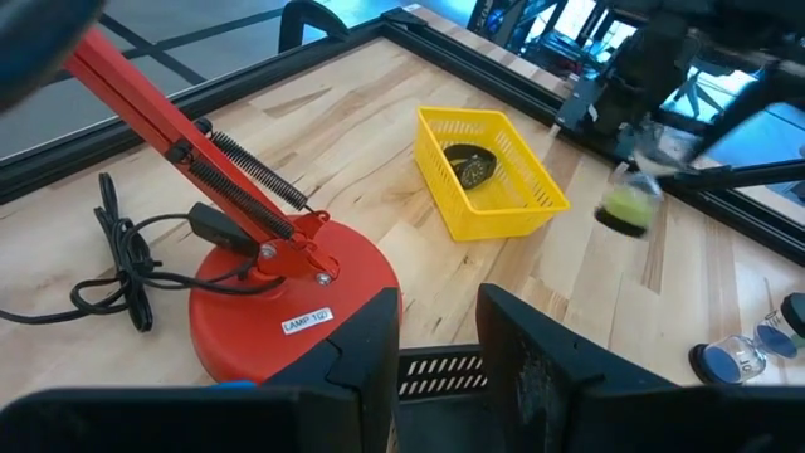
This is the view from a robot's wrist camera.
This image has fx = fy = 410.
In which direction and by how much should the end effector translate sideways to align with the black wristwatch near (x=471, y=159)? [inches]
My estimate is 2 in right.
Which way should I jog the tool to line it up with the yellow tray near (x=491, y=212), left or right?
Looks like right.
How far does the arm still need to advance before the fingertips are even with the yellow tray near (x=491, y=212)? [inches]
Approximately 9 in.
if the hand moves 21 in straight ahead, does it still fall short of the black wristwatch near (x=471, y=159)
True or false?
false
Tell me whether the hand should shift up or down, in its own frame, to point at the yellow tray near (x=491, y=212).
You'd move down.
